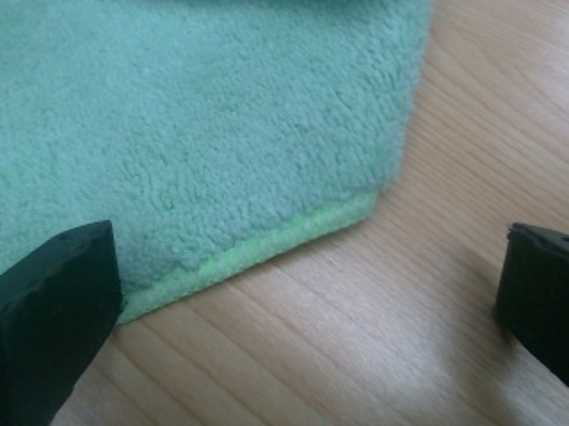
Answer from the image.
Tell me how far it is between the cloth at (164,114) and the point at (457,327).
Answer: ~9.2 cm
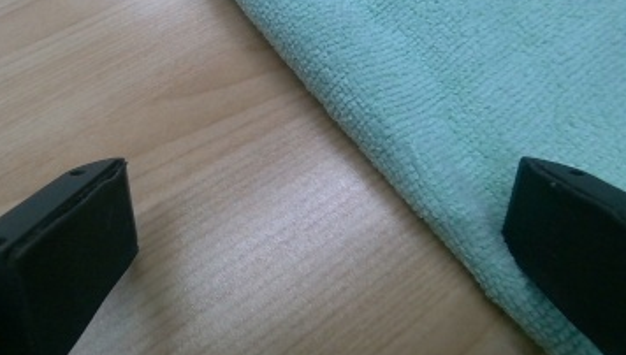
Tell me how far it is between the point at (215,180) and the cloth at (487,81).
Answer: ~8.0 cm
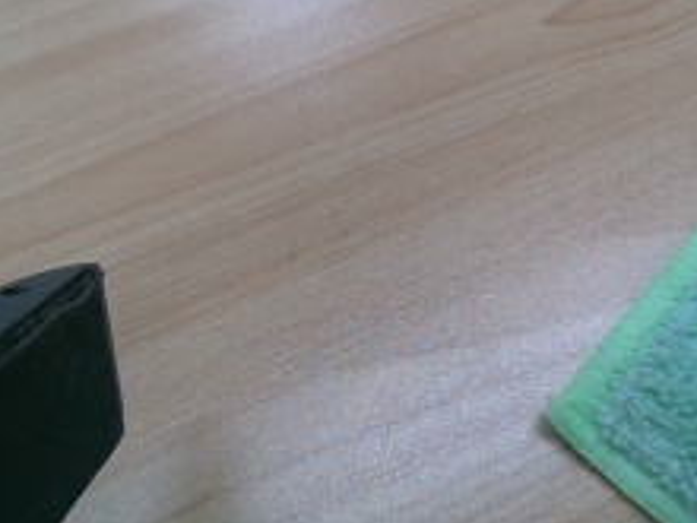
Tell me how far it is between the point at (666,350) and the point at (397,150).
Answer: ~6.9 cm
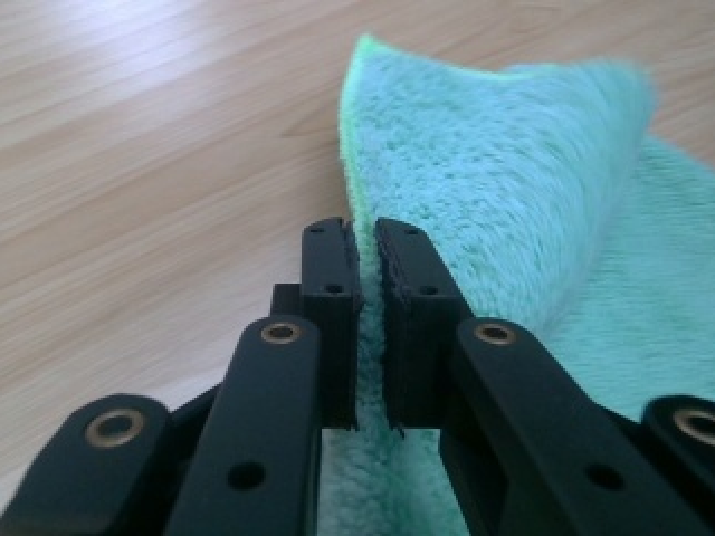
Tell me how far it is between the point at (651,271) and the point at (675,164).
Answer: ~4.8 cm
